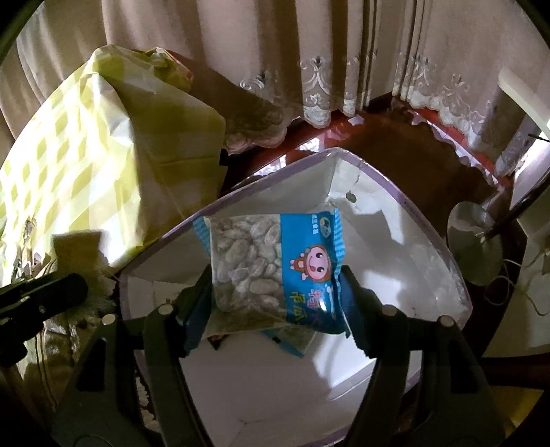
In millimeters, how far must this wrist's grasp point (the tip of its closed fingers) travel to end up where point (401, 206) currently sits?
159

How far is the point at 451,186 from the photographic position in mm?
903

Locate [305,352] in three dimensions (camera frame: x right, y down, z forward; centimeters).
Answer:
(3.5, 17.7, 23.0)

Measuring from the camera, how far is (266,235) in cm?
11.5

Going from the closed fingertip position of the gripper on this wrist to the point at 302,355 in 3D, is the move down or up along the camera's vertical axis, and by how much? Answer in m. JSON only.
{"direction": "down", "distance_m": 0.141}

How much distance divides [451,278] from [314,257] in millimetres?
175

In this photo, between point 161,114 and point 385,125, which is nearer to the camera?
point 161,114

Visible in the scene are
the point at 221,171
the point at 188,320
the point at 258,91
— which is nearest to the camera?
the point at 188,320

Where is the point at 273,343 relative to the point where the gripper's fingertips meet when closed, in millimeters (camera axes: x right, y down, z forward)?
(-7, 129, 109)

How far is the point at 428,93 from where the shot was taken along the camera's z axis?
0.903m

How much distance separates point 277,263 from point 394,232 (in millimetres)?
188

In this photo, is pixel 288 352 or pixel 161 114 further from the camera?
pixel 161 114

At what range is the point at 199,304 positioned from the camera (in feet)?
0.270

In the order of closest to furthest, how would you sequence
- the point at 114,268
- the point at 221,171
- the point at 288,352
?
the point at 114,268 → the point at 288,352 → the point at 221,171

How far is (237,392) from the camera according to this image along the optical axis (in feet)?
0.673

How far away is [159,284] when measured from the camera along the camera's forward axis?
243 millimetres

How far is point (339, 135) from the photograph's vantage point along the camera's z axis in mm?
1153

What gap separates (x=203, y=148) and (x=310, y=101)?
642 millimetres

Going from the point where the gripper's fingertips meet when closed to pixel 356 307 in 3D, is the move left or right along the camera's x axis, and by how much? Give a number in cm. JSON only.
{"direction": "right", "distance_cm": 3.2}

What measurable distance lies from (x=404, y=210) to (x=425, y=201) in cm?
91.7

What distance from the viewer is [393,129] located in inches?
44.87

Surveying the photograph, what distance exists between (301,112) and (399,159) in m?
0.600

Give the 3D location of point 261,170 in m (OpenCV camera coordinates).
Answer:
(-0.087, -0.235, 1.107)

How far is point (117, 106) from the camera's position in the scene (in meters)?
0.197

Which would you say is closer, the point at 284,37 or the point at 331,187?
the point at 331,187

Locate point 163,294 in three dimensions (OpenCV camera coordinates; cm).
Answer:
(-15.2, 10.6, 23.7)

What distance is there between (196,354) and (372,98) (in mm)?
1405
